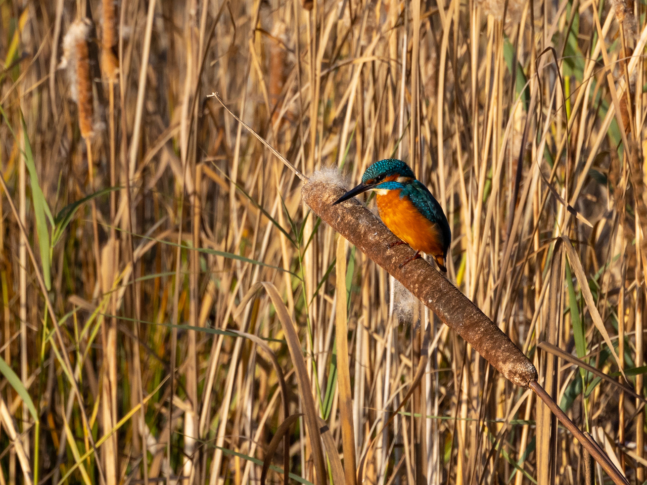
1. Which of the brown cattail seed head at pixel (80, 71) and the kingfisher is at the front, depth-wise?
The kingfisher.
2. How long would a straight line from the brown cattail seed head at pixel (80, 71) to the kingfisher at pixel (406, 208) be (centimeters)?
47.8 cm.
